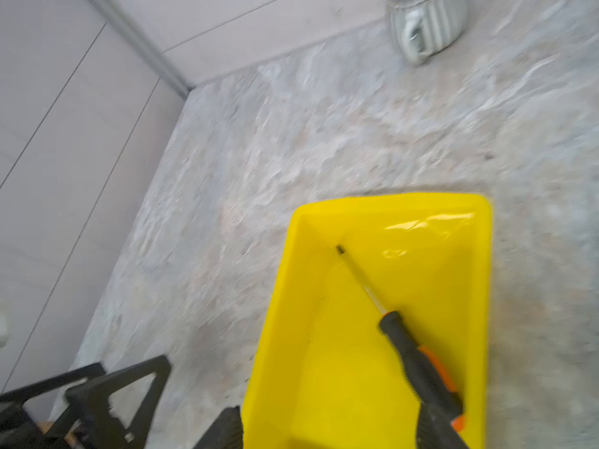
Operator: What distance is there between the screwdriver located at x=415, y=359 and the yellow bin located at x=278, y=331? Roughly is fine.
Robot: Approximately 12 centimeters.
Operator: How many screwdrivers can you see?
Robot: I can see one screwdriver.
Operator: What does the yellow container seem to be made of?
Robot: It seems to be made of plastic.
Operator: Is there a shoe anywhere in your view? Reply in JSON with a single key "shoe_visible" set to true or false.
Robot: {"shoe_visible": false}
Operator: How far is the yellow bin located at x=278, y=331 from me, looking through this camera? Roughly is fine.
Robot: About 30 centimeters.
